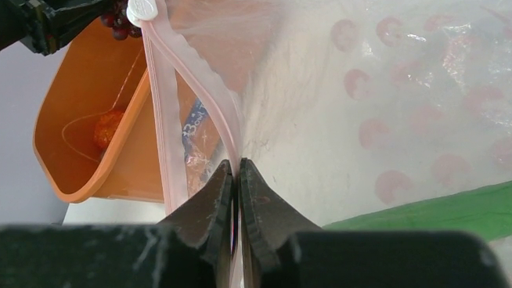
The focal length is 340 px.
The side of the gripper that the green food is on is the right.
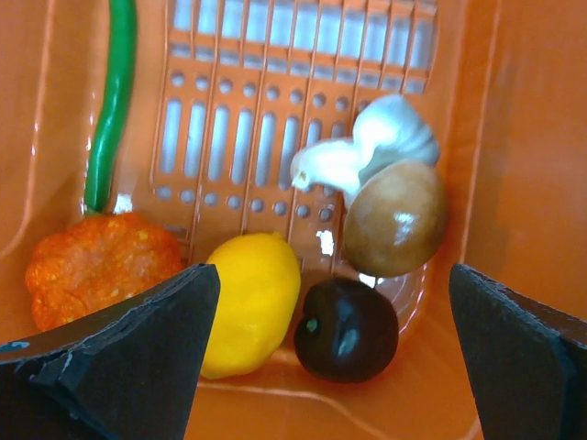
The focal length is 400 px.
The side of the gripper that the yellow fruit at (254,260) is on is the left.
